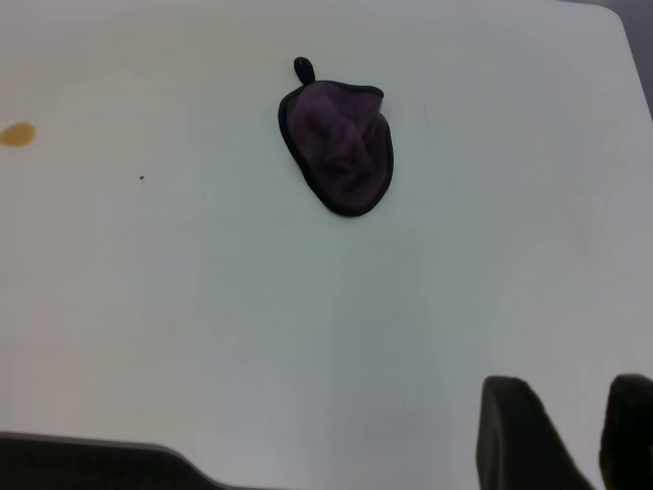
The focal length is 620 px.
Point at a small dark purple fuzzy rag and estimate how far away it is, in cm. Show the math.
Pixel: (334, 130)
Edges: (280, 119), (392, 165)
Apparent size = √((392 - 280)² + (165 - 119)²) = 121 px
Actual size ≈ 12.4 cm
Depth = focal length × actual size / apparent size = 620 × 12.4 / 121 = 63.5 cm
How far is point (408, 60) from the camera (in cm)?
69.5
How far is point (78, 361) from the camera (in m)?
0.488
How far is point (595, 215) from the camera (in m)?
0.598
